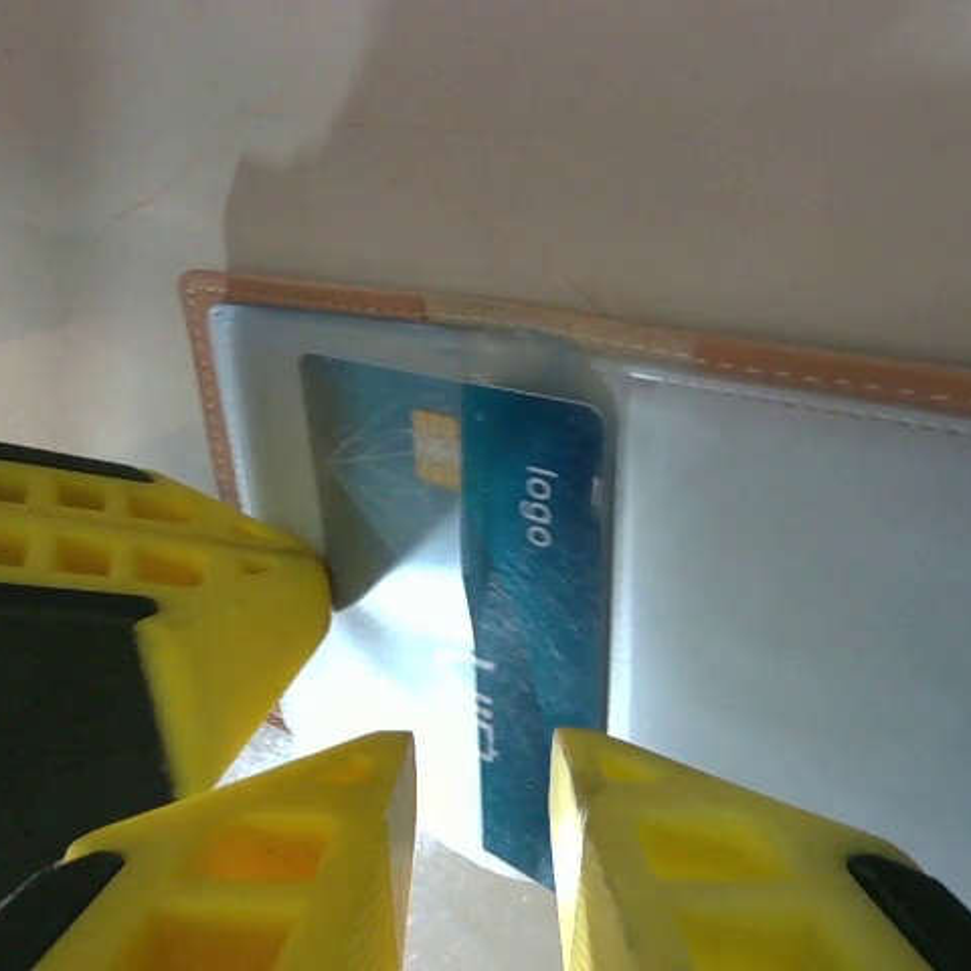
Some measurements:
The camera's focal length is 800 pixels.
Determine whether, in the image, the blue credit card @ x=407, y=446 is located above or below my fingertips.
In the image, the blue credit card @ x=407, y=446 is above the fingertips.
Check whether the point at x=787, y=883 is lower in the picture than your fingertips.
Yes.
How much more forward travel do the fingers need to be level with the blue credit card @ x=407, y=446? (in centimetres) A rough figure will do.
4 centimetres more.
